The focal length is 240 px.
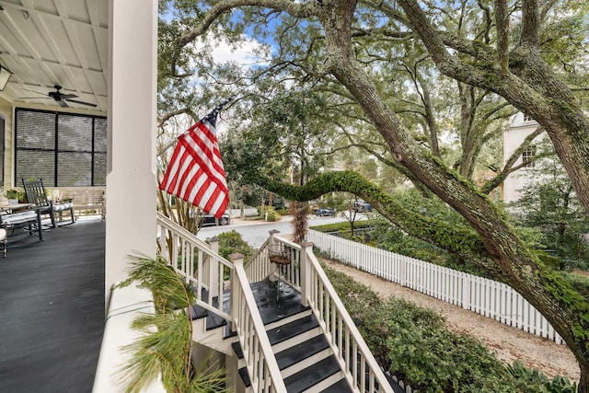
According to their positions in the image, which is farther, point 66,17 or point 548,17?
point 548,17

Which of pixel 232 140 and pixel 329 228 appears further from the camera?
pixel 329 228

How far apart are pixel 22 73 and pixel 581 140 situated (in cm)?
804

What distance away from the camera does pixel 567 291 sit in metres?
2.96

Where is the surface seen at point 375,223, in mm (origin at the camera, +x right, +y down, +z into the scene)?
(3269, 1083, 9828)

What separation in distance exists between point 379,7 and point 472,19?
3.44 metres

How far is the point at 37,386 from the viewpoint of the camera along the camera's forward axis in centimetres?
110

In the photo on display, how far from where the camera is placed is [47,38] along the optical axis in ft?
9.82

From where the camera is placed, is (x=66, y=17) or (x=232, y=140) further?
(x=232, y=140)

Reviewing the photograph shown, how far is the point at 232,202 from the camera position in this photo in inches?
671

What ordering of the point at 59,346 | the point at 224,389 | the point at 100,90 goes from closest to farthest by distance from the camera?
the point at 224,389 < the point at 59,346 < the point at 100,90

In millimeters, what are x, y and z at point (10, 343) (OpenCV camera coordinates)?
(-1622, 841, 1383)

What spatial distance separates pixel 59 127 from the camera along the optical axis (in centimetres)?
557

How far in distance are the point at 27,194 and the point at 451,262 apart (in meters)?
10.5

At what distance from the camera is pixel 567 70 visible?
548cm

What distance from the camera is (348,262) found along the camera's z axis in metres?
9.14

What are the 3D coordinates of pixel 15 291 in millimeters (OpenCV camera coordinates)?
(-2307, 783, 2000)

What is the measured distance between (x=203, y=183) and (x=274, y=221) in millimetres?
14774

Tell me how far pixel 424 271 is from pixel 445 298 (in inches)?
32.3

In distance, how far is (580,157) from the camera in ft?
9.79

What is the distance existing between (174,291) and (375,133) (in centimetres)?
937

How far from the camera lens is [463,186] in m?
3.51

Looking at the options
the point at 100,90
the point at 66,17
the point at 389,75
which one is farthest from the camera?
the point at 389,75
